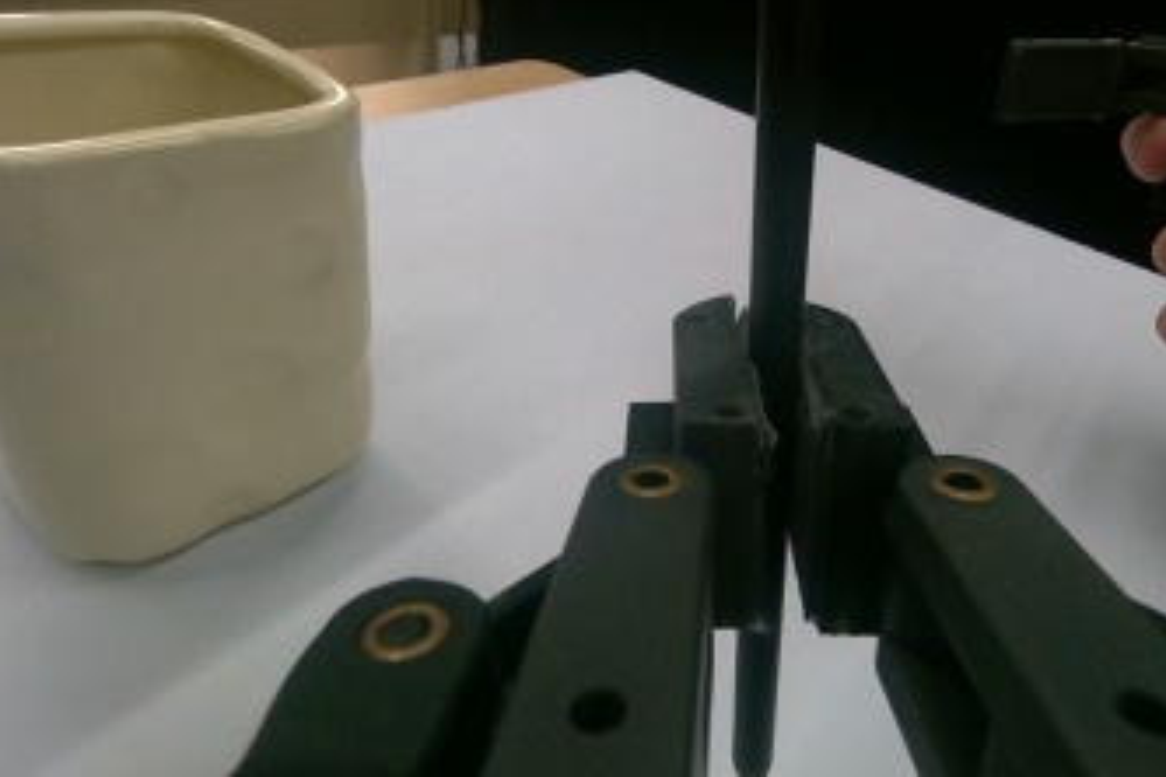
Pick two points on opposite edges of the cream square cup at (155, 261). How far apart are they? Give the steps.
Actual span ≈ 13.5 cm
Endpoints: (155, 15), (155, 554)
Apparent span = 554 - 15 = 539 px
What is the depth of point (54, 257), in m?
0.134
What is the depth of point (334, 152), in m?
0.165
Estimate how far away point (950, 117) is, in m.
1.021
